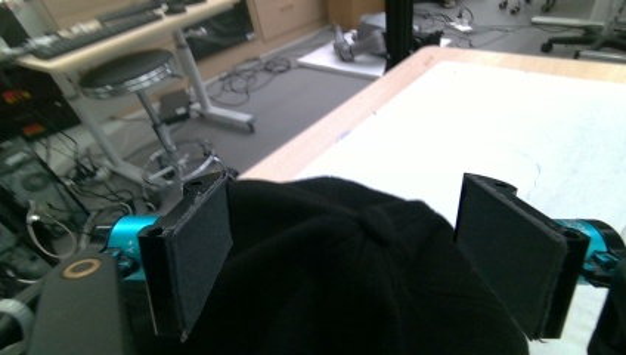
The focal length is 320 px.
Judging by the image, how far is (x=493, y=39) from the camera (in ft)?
7.39

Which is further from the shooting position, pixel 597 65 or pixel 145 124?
pixel 145 124

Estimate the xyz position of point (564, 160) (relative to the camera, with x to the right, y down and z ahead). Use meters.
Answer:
(0.246, -0.017, 0.311)

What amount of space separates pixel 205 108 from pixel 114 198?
704 millimetres

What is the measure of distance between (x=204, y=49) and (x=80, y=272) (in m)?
2.64

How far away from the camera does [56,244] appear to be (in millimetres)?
1240

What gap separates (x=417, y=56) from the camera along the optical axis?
1.995ft

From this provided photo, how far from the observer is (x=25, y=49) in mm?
1125

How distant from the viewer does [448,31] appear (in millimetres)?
2506

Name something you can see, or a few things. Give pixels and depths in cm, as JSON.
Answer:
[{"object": "hat", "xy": [347, 295], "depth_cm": 13.1}]

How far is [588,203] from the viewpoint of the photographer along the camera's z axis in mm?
268

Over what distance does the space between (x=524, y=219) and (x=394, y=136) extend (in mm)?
323

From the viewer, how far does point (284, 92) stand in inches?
80.87

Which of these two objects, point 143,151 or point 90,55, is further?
point 143,151

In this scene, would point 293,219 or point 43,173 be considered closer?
point 293,219

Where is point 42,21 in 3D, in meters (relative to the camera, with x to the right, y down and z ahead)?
(-1.539, -0.884, 1.808)

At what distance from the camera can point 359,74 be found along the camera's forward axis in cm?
203.0

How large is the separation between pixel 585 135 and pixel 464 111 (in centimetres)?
12.4
